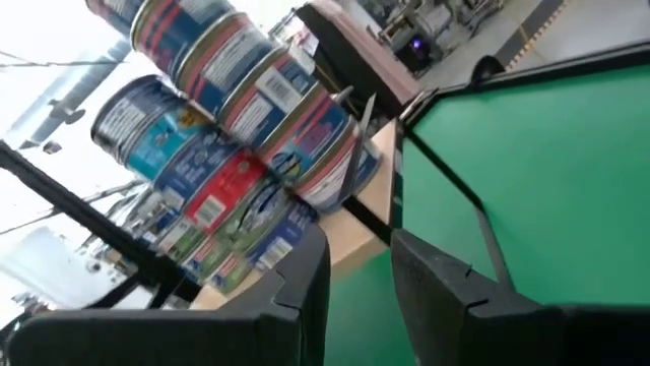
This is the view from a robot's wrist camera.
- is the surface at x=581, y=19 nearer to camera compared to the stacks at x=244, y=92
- nope
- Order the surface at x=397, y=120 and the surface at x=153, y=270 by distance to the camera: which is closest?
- the surface at x=397, y=120
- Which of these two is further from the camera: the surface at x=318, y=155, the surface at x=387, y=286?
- the surface at x=387, y=286
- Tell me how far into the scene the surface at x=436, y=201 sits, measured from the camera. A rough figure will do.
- 47 centimeters
